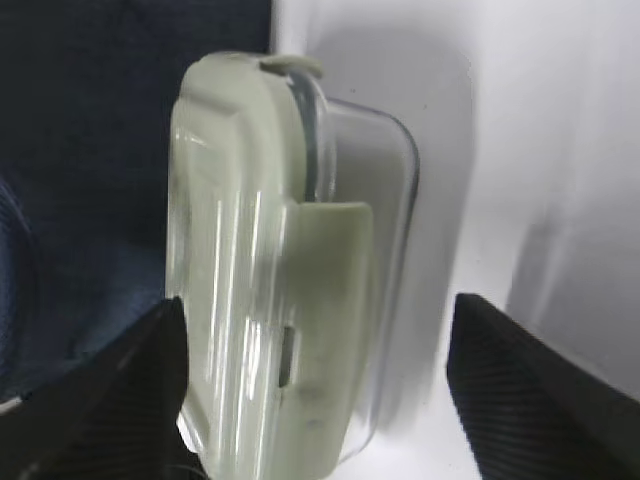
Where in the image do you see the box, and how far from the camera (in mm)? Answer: (261, 200), 119 mm
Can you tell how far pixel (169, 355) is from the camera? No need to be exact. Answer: Around 106 mm
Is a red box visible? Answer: No
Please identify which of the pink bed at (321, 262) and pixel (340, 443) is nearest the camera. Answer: No pink bed visible
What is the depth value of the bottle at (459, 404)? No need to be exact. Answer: Not visible
